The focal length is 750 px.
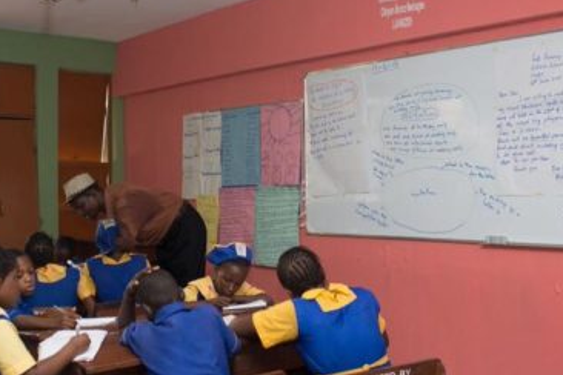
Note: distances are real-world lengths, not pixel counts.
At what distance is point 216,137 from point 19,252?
12.4 ft

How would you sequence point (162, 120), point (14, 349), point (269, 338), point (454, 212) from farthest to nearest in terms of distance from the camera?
point (162, 120)
point (454, 212)
point (269, 338)
point (14, 349)

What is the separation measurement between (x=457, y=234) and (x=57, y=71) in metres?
4.26

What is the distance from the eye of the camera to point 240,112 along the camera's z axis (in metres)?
5.87

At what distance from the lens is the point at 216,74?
6.02 metres

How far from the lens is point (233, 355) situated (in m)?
2.49

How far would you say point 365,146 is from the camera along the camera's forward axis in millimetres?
4864

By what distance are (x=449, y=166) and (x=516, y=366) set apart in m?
1.17

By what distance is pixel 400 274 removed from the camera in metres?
4.74

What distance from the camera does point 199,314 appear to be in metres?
2.32

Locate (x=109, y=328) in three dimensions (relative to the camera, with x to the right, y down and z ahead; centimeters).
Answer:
(-66, 54, 284)

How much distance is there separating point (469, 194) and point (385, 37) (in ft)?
3.65

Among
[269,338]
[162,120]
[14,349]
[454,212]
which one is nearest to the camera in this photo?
[14,349]

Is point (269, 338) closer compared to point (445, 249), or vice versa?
point (269, 338)

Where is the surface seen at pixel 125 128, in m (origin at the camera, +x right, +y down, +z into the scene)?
(-1.53, -0.58, 7.28)

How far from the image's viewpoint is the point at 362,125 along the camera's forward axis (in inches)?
192

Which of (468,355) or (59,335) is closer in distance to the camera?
(59,335)

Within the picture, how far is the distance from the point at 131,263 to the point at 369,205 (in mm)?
1586

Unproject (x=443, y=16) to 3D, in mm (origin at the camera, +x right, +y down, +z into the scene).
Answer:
(928, -984, 4371)

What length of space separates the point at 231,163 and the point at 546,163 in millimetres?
2667

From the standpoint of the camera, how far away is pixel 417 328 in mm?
4664

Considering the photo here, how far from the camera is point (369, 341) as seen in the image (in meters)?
2.52

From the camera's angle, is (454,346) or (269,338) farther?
(454,346)
